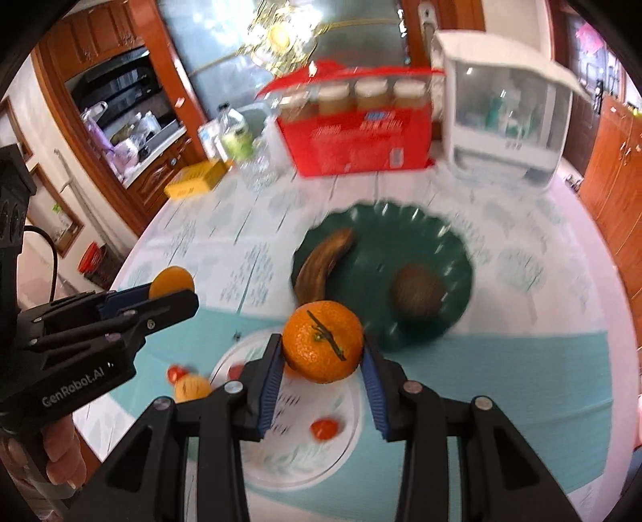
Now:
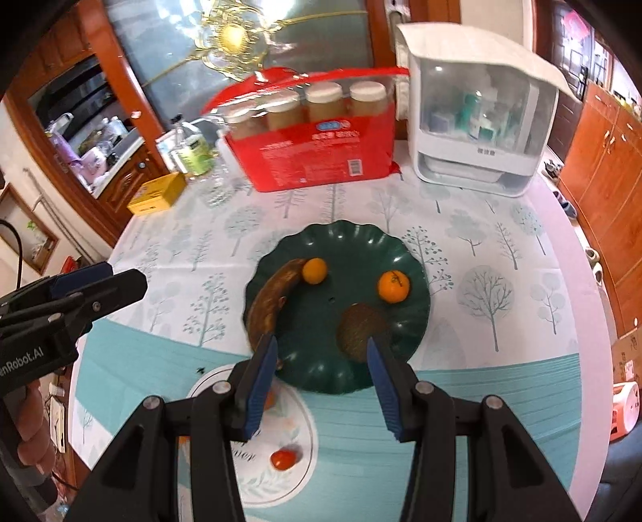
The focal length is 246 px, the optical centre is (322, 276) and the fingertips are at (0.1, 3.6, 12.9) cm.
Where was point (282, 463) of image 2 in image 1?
[324, 433]
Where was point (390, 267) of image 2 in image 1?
[434, 241]
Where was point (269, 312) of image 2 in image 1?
[319, 274]
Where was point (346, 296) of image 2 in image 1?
[393, 264]
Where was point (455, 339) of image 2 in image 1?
[496, 307]
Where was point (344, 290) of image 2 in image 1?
[392, 259]
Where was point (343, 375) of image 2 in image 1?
[394, 333]
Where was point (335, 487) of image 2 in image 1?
[380, 461]
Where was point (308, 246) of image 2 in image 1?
[355, 220]
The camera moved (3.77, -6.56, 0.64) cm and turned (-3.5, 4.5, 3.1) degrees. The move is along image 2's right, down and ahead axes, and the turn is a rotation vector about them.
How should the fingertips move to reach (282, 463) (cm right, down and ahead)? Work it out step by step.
In image 1: (324, 433)
Lens distortion: too large to triangulate
Depth by eye: about 21.2 cm
Right of the camera: about -4.4 cm
Down from the camera: about 20.9 cm
From the fingertips = (right, down, depth) - fingertips = (-4.4, 20.9, 21.2) - (0.1, 3.6, 12.9) = (-4.5, 17.3, 8.3) cm
Between the fingers? no
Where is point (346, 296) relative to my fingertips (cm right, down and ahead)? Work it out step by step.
In image 1: (393, 264)
Lens distortion: small
Corrected for the turn = (393, 264) rotated by (3.5, -4.5, -3.1) degrees = (372, 246)
Shift in y = 246 - 296 = -50 px
Pixels from centre = 246 - 276 = -30 px
Depth = (focal length * move down - pixels from centre * move ahead) / shift = (246 * (-6.56) - (-30) * 0.64) / (-50) = (-1613.76 - (-19.2)) / (-50) = -1594.56 / (-50) = 31.9 cm
Right of the camera = (x - centre x) * depth / focal length = (346 - 322) * 31.9 / 246 = 3.1 cm
Down from the camera = (y - centre y) * depth / focal length = (296 - 276) * 31.9 / 246 = 2.6 cm
From the fingertips = (right, down, depth) - fingertips = (3.1, 2.6, 31.9) - (0.1, 3.6, 12.9) = (3.0, -1.0, 19.0) cm
Between the fingers? no
